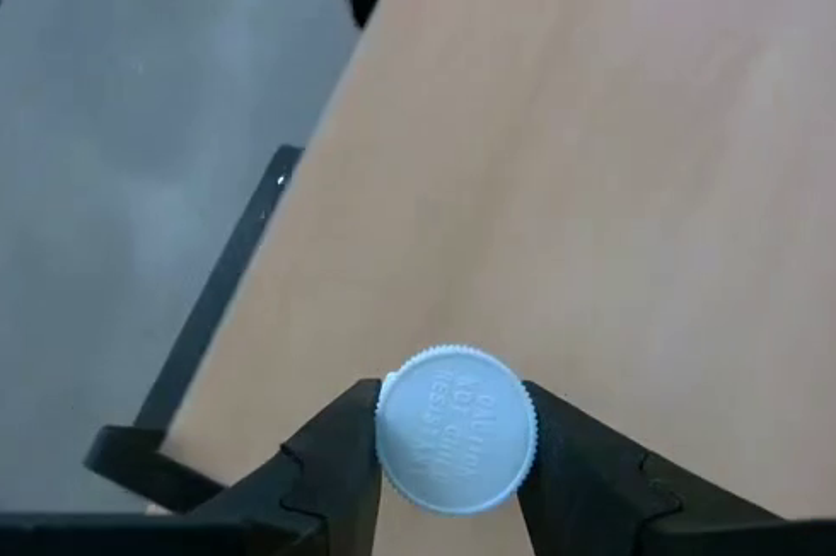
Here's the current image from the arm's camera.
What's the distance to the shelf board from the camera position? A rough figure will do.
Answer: 6 inches
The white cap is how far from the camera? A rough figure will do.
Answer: 3 inches
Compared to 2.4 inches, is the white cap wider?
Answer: no
